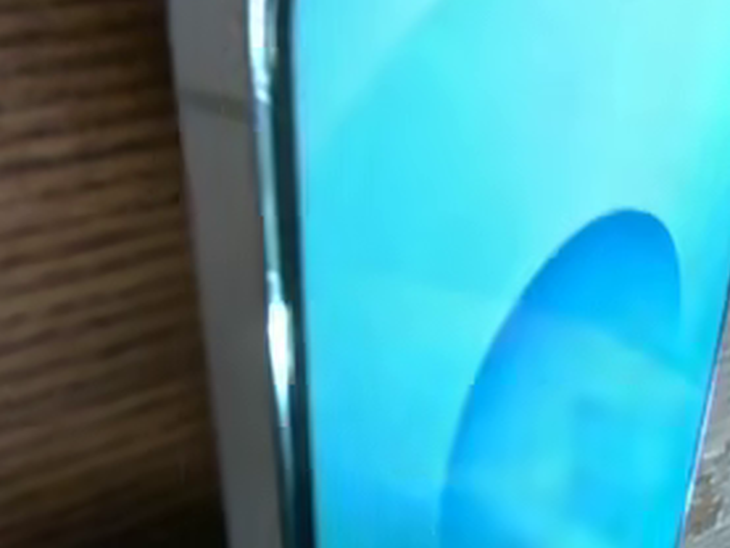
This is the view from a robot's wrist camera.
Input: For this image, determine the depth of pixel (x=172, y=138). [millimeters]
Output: 70 millimetres
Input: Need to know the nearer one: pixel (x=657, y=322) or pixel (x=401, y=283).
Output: pixel (x=401, y=283)
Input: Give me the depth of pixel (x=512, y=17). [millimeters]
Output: 63 millimetres
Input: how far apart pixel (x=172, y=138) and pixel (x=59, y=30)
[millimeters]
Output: 11 millimetres
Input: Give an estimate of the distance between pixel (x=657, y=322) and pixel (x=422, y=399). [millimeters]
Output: 33 millimetres
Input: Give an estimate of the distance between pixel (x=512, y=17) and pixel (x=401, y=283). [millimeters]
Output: 21 millimetres
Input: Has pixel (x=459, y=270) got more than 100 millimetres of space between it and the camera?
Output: no
